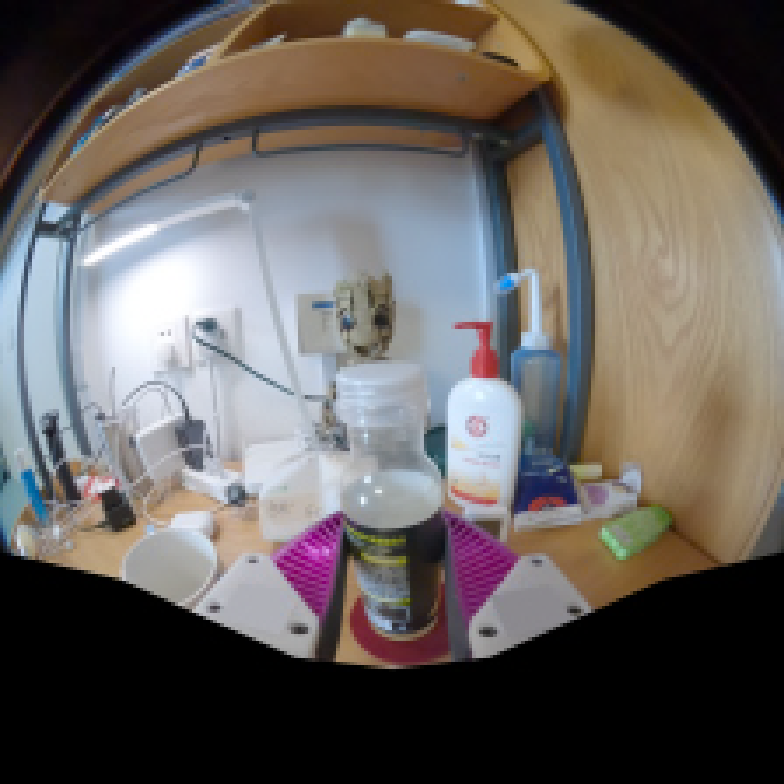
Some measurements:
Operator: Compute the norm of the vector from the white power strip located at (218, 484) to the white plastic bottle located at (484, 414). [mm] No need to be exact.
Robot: 328 mm
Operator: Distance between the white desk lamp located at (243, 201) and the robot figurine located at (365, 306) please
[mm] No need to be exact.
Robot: 240 mm
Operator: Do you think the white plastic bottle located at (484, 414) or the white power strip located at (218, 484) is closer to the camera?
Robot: the white plastic bottle
